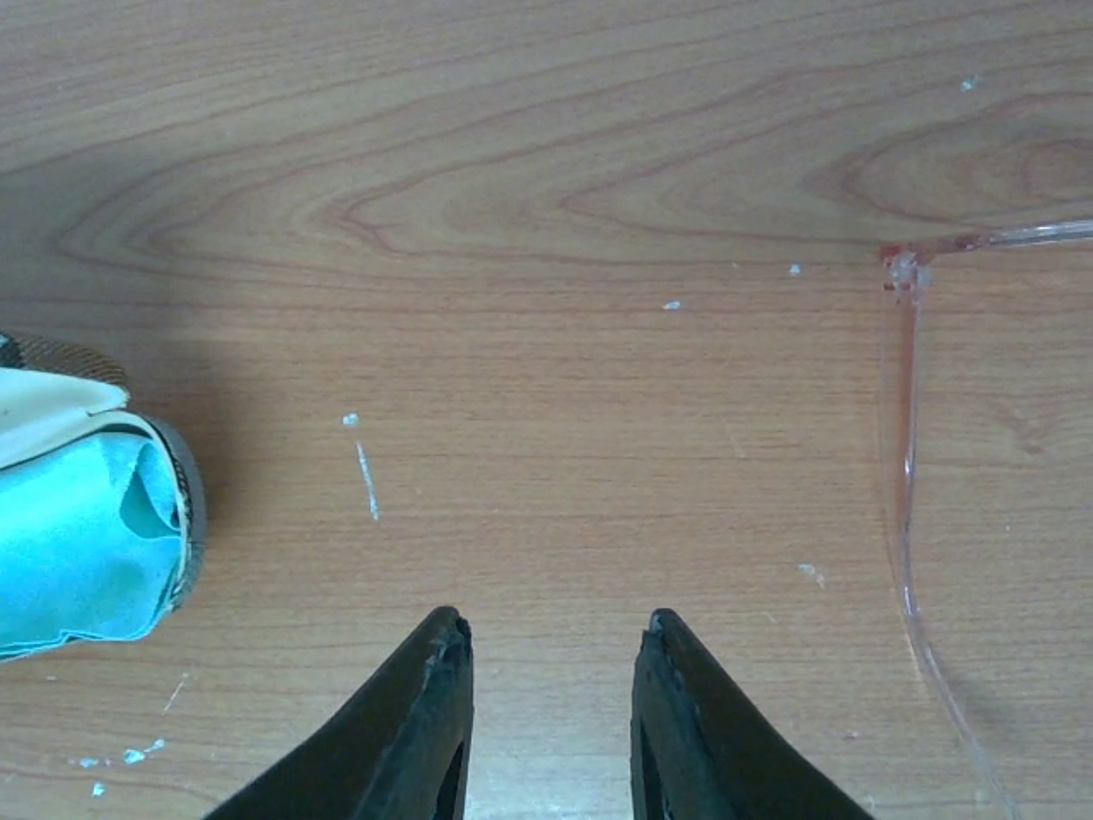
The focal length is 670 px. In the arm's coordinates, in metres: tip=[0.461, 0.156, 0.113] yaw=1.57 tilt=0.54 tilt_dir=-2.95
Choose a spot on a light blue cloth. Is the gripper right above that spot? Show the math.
Light blue cloth: at (89, 511)
Going straight down, the gripper lands at: (598, 533)
Error right in the picture ≈ -0.135 m
Error up in the picture ≈ 0.009 m
Picture right, in the arm's axes = (cos(yaw), sin(yaw)) = (cos(1.57), sin(1.57)) = (0.001, 1.000)
Picture up, in the arm's axes = (-sin(yaw), cos(yaw)) = (-1.000, 0.001)
Move = error right × picture right + error up × picture up = -0.135 × (0.001, 1.000) + 0.009 × (-1.000, 0.001) = (-0.009, -0.135) m
Target = tip + move = (0.461, 0.156) + (-0.009, -0.135) = (0.452, 0.021) m
Distance to move = √((-0.009)² + (-0.135)²) = 0.135 m
Lined up (within 0.02 m)? 0.135 ≥ 0.02, so no
